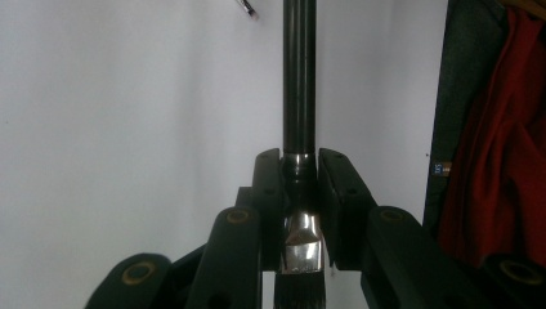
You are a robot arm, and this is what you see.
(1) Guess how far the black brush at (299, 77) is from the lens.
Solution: 8.1 centimetres
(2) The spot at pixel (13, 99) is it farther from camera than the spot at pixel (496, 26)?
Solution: no
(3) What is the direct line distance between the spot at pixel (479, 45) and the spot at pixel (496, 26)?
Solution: 2.3 centimetres
